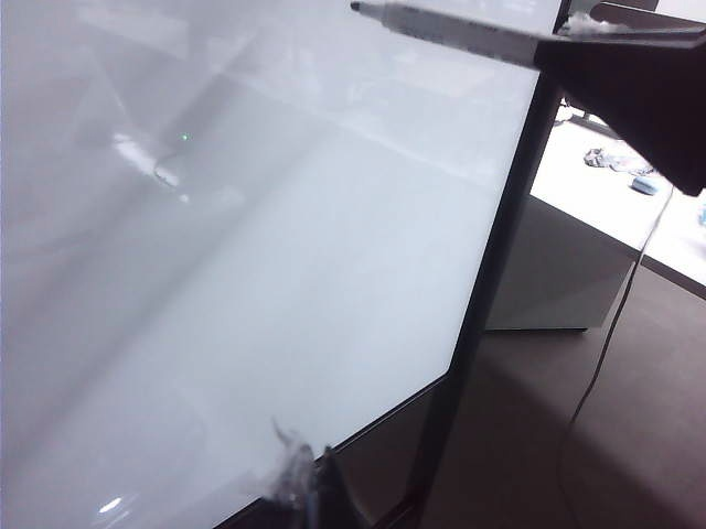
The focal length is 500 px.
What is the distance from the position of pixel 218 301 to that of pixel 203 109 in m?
0.14

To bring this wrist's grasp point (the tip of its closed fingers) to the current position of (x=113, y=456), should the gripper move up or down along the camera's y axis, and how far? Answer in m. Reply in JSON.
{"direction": "down", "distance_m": 0.104}

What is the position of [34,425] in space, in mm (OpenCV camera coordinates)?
(-206, 101, 316)

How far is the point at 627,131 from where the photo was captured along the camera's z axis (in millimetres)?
194

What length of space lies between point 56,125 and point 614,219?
3.684ft

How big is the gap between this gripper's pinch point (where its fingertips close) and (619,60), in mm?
186

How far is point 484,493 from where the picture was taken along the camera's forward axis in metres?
1.39

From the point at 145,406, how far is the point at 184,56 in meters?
0.25

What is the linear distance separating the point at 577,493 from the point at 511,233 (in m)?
1.14

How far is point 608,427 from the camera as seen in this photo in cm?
164.3

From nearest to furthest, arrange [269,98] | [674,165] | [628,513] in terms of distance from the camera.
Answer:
[674,165]
[269,98]
[628,513]

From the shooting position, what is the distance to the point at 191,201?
315 mm

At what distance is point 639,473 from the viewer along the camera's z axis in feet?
4.95

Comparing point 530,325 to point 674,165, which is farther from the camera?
point 530,325

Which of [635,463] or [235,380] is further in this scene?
[635,463]

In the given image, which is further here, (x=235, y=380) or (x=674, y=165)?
(x=235, y=380)

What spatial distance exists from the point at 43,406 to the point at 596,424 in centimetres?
170.0

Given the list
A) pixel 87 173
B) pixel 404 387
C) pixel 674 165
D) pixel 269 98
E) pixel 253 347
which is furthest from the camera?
pixel 404 387

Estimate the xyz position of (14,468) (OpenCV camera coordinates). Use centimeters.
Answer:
(-22.3, 13.0, 32.0)

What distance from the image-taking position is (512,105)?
512 mm

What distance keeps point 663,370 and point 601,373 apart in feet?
0.85

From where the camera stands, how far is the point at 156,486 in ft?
1.38

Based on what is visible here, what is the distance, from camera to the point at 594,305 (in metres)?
1.94

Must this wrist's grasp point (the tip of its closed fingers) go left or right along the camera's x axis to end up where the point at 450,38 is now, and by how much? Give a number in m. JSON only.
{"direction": "right", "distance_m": 0.050}

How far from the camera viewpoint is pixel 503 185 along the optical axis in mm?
586

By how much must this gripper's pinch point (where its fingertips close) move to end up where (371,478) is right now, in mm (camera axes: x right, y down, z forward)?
(31, 485, 1137)

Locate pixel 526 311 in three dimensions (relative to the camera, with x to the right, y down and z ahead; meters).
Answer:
(0.629, 0.174, 1.920)
